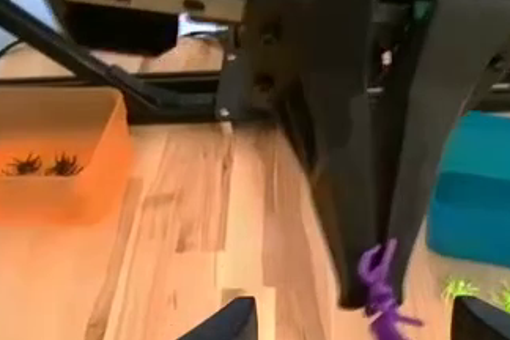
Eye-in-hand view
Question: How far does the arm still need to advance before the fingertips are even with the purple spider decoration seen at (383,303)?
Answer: 0.013 m

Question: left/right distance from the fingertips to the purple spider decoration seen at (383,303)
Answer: right by 0.006 m

